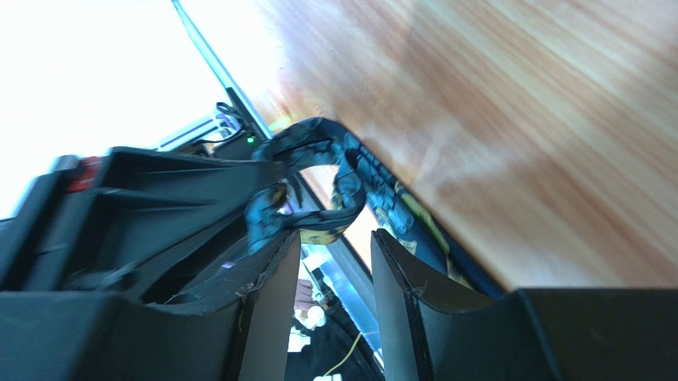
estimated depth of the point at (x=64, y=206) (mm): 146
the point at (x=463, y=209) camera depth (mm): 116
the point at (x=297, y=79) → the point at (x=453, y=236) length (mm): 128
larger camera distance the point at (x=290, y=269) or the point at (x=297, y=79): point at (x=297, y=79)
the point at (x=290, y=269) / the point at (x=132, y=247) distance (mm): 77
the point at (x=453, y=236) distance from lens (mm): 133
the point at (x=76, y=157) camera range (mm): 157
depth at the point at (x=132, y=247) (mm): 147
